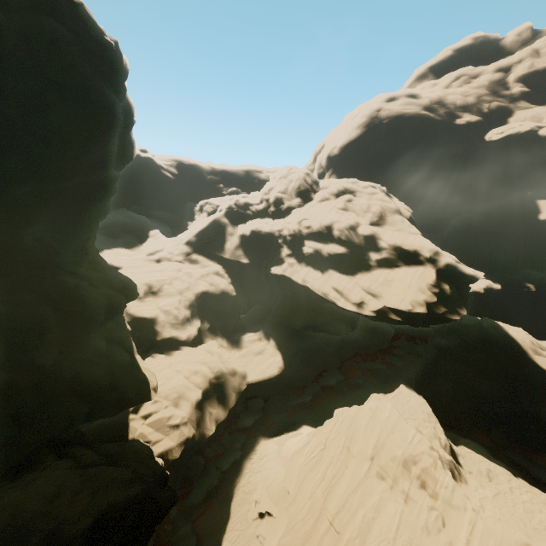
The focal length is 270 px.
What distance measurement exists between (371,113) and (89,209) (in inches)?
3093

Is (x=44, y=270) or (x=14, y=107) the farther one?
(x=44, y=270)

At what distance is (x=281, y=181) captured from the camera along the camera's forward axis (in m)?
46.7

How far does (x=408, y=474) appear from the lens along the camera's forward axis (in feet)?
51.0

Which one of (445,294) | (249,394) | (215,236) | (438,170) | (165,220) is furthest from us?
(438,170)

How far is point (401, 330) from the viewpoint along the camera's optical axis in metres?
50.7

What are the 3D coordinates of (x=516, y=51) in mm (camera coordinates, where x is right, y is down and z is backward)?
(67583, -61429, -75750)

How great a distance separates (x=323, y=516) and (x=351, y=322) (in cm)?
2268

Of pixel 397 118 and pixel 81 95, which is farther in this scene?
pixel 397 118

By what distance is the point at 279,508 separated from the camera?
19.5 meters

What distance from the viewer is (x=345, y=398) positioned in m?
33.8

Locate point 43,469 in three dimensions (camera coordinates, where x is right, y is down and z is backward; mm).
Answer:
(-9369, 8013, -11125)

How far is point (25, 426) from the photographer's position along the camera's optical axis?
11406 mm

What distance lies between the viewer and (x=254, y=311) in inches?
1468

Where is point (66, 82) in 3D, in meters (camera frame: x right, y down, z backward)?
(-11.21, -10.33, -14.79)

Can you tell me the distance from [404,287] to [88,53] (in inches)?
1182

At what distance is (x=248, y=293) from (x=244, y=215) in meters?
13.2

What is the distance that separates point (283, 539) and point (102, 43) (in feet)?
104

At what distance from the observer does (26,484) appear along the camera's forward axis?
1048cm

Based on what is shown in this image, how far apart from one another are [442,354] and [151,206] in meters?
55.2

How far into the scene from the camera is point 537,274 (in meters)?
48.2

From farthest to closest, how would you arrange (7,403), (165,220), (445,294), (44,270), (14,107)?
1. (165,220)
2. (445,294)
3. (44,270)
4. (14,107)
5. (7,403)

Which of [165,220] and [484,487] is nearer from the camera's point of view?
[484,487]
